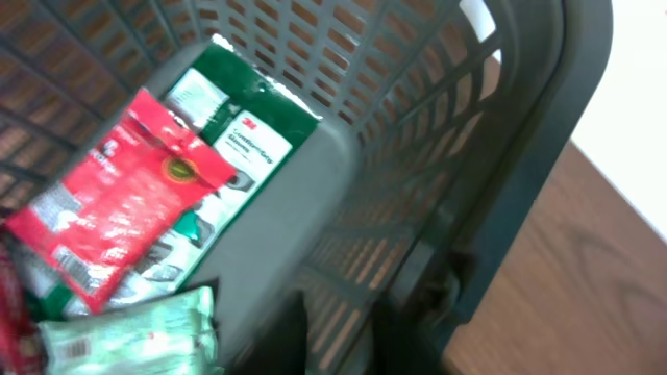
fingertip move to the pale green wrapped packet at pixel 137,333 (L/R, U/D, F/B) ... left 17.0 centimeters, down 16.5 centimeters and forward 13.1 centimeters
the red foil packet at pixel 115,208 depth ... 29.0 centimeters
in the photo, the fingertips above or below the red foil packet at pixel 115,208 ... below
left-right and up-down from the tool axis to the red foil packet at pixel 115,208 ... left 19.1 centimeters and down 7.1 centimeters
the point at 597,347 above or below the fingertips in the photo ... below
